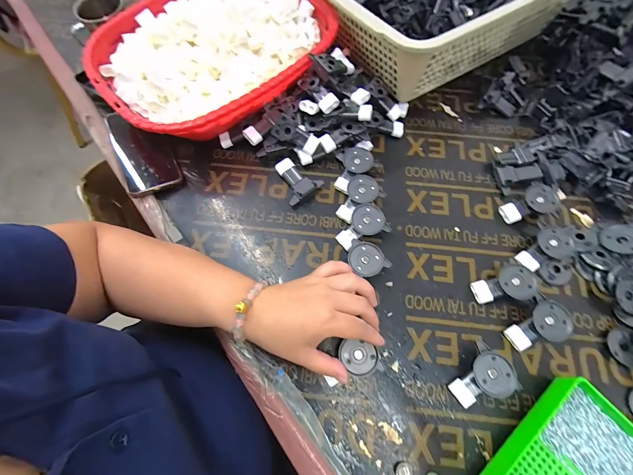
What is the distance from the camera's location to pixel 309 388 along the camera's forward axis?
326mm

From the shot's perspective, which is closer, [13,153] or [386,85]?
[386,85]

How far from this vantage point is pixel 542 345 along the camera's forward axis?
339 mm

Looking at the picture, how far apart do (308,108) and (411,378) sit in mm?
375

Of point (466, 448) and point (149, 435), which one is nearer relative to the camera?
point (149, 435)

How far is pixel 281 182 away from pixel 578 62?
512 mm

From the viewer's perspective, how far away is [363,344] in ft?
1.052

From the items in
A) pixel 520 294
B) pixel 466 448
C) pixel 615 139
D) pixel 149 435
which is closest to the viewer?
pixel 149 435

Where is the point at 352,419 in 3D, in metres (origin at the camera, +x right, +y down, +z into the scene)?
(0.040, 0.202, 0.317)

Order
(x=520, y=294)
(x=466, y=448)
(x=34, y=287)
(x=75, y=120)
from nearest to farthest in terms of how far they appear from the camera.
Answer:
1. (x=34, y=287)
2. (x=466, y=448)
3. (x=520, y=294)
4. (x=75, y=120)

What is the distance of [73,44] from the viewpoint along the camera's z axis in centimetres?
51.8

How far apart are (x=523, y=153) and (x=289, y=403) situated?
47.6cm

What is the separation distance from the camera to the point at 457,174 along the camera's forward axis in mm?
432

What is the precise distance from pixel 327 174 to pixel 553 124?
35.3cm

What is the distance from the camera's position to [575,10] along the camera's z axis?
50.3cm

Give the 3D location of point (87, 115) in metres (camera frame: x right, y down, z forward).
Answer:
(-0.369, -0.196, 0.460)

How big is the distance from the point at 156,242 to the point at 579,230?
1.818 ft

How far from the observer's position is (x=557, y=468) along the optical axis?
0.287m

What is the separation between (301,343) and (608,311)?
15.25 inches

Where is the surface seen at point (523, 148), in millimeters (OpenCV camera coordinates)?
(315, -135, 434)

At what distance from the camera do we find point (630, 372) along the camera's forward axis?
12.96 inches

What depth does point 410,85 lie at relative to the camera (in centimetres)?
42.2

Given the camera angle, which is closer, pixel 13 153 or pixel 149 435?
pixel 149 435
